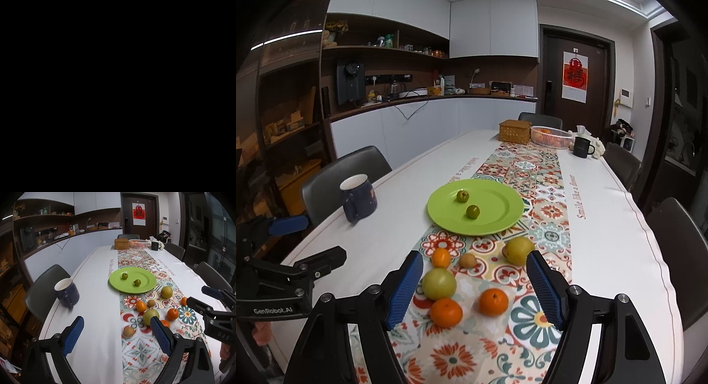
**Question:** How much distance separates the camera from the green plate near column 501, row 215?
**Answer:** Around 39.5 cm.

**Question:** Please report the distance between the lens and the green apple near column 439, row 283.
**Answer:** Around 22.0 cm.

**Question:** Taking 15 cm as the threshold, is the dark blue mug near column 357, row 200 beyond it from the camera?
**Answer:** Yes.

